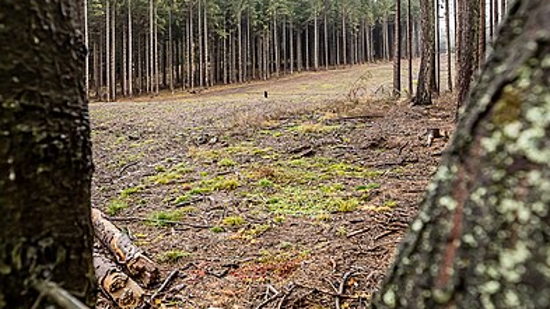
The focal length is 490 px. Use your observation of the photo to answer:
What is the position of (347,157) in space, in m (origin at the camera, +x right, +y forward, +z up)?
(1.14, 7.92, -0.04)

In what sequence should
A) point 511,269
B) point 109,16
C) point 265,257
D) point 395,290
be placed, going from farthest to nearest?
point 109,16, point 265,257, point 395,290, point 511,269

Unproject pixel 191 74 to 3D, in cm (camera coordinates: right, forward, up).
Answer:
(-656, 3756, 621)

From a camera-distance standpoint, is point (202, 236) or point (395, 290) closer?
point (395, 290)

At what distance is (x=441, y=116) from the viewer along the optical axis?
36.8 feet

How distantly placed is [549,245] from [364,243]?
12.0 feet

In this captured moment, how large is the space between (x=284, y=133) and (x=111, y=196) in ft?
15.6

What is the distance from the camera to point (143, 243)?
446 cm

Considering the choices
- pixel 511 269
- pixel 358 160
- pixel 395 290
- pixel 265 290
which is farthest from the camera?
pixel 358 160

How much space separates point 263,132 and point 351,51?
43892 millimetres

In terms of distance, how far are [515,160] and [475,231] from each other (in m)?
0.10

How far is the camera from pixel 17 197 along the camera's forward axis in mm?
833

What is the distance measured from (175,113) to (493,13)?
1029cm

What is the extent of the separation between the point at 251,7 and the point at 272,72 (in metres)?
6.65

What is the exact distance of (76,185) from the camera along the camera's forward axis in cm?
98

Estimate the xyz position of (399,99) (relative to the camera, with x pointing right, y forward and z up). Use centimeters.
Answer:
(380, 1539, 169)

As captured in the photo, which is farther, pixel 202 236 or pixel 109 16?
pixel 109 16

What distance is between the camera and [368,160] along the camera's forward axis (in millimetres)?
7608

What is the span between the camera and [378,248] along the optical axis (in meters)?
4.00

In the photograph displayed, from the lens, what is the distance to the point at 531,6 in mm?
660

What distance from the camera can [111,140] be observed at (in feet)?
37.0

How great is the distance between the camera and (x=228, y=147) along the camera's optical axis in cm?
937

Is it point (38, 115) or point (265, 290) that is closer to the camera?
point (38, 115)
